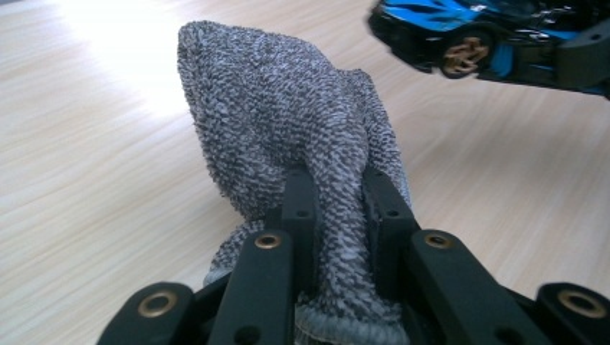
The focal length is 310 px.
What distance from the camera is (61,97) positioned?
0.229m

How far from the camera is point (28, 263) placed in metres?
0.159

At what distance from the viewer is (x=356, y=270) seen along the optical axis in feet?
0.244

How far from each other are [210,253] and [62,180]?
0.105m

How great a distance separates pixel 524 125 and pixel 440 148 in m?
0.090

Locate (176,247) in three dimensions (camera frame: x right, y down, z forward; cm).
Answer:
(-7.1, 4.1, 17.1)

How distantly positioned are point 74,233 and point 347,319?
0.555ft

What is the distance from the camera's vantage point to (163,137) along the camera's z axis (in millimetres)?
216

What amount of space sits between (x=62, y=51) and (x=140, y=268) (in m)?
0.216

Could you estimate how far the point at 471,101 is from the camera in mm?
275

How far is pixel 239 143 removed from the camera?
3.93 inches

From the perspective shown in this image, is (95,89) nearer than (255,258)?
No

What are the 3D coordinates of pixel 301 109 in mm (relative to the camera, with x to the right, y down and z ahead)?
(-1, -20, 100)

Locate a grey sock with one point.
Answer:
(288, 135)

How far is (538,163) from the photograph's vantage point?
238 mm

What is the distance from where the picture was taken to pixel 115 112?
22.5cm

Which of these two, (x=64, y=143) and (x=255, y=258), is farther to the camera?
(x=64, y=143)
